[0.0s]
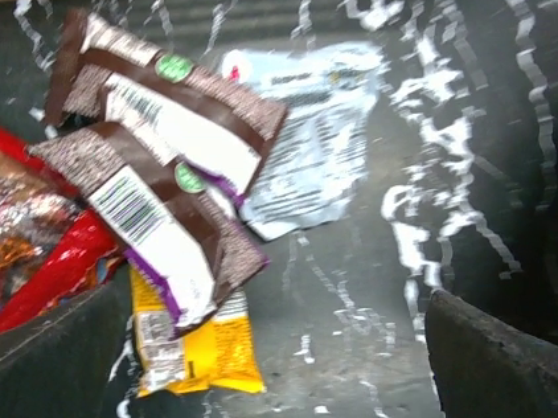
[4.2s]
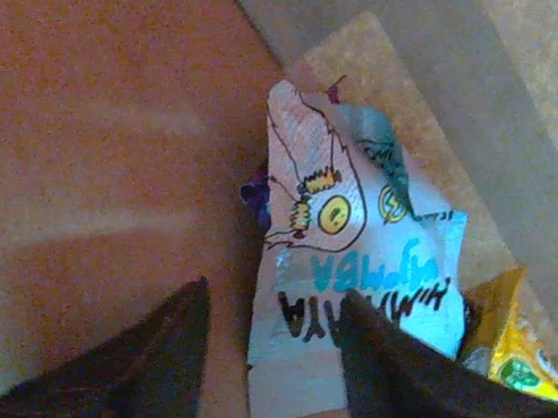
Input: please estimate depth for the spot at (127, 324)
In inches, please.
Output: about 5.4 inches
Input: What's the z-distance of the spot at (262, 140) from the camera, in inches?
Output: about 7.5 inches
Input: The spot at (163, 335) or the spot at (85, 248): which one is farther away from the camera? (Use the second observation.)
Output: the spot at (85, 248)
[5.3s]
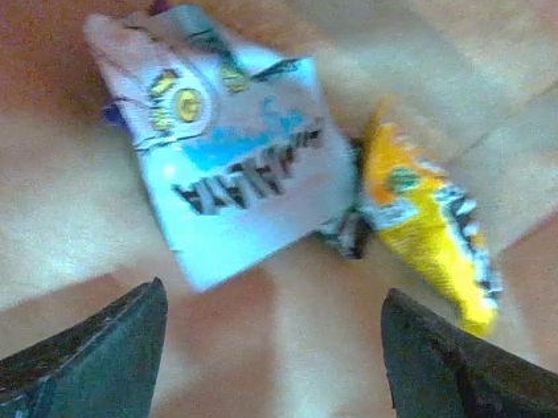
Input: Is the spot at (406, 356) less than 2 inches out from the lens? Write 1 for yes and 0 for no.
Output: 0
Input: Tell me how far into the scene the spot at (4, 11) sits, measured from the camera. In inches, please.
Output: about 7.6 inches
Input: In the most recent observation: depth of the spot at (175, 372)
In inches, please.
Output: about 7.3 inches
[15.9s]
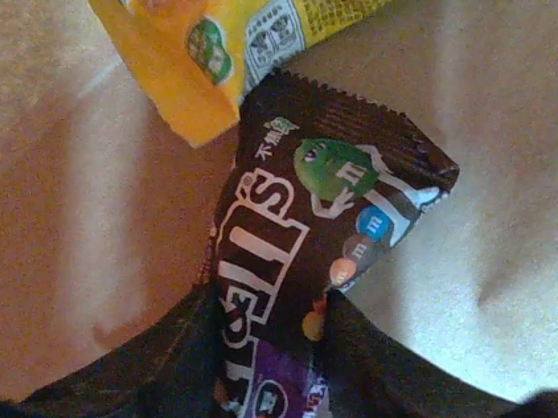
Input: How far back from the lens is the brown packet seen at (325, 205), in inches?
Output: about 5.1 inches
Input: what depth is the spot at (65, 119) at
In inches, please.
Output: about 6.6 inches
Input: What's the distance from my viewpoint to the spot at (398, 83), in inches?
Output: about 5.9 inches
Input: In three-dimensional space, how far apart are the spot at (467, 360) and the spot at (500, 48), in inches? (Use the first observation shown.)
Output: about 10.0 inches
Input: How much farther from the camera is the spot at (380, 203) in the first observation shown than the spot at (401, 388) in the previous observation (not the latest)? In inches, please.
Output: 6.7 inches
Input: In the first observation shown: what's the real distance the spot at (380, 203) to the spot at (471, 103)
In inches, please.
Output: about 3.2 inches
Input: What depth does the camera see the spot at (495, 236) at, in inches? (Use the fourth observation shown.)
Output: about 5.7 inches
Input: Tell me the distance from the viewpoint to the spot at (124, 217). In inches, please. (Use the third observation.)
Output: about 7.7 inches
